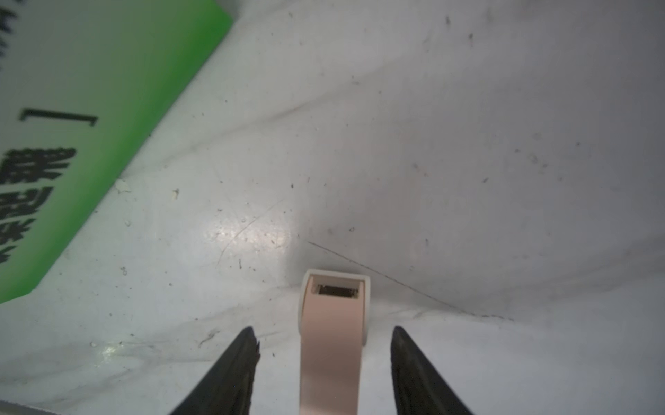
[request] Is the green-and-white bag located at (x=107, y=90) inside 20 centimetres of the manipulator's finger tips?
[reply] Yes.
[request] How big is the gap between the gripper tips and the pink stapler located at (x=329, y=341)?
[reply] 0.8 centimetres.
